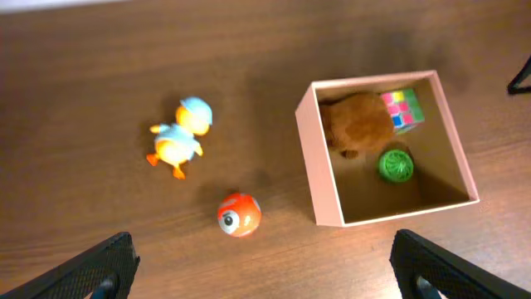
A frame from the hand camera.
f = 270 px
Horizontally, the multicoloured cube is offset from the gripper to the right.
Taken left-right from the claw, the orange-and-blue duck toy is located 13 cm left.
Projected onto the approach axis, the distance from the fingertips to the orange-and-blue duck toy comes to 27 cm.
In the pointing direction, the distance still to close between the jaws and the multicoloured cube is 34 cm.
